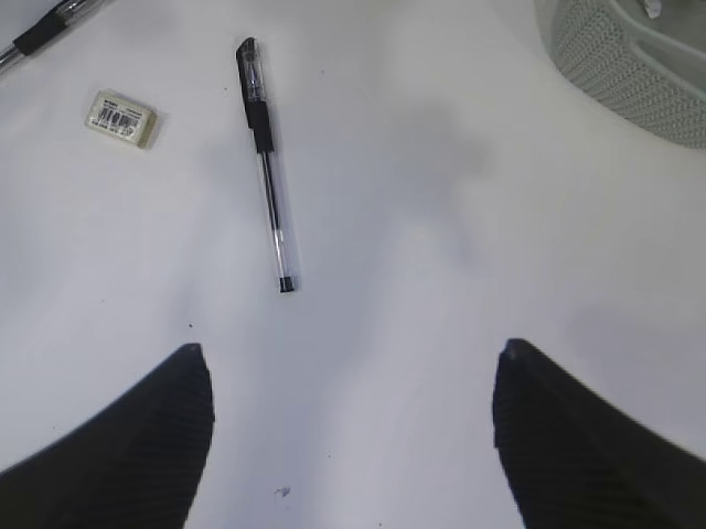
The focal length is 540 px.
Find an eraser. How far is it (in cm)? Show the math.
Position in the image: (120, 118)
Opposite edges: (114, 136), (130, 99)
Size in pixels = √((130 - 114)² + (136 - 99)²) = 40 px
True size ≈ 2.4 cm
Distance = focal length × true size / size in pixels = 540 × 2.4 / 40 = 32.4 cm
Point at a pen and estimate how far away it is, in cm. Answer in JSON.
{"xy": [266, 165], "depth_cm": 31.9}
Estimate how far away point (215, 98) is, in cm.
32.6
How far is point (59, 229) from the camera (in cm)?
31.9
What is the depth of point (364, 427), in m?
0.314
